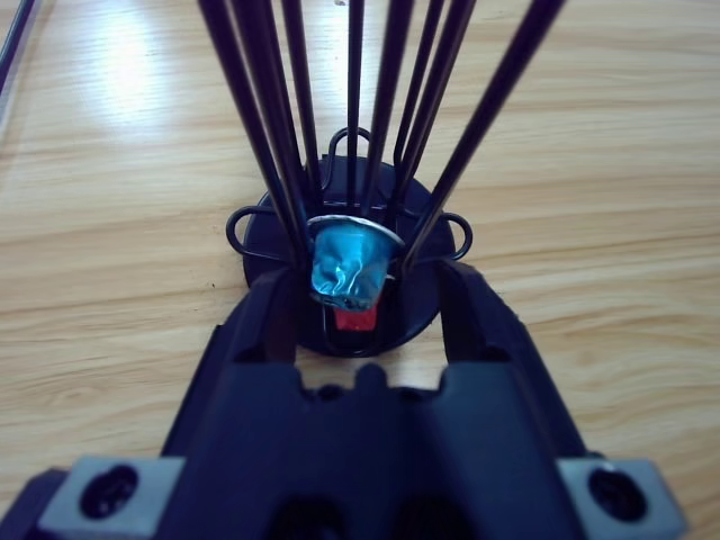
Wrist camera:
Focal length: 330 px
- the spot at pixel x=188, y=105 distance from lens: 7.7 in
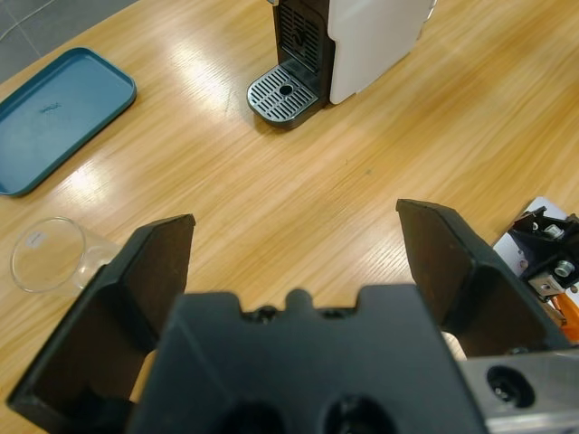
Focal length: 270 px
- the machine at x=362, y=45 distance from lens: 12.6 in
